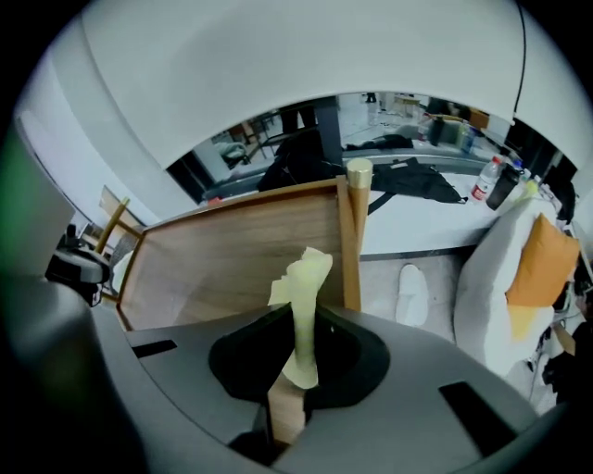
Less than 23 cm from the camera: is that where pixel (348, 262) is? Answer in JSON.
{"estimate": true}

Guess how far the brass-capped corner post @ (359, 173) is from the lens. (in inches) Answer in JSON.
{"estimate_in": 4.6}

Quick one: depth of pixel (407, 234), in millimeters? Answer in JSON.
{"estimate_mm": 559}

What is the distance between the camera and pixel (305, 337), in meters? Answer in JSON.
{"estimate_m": 0.094}

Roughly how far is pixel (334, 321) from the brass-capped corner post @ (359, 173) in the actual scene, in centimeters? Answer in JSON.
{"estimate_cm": 11.8}

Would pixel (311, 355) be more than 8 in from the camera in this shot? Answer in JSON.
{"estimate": false}

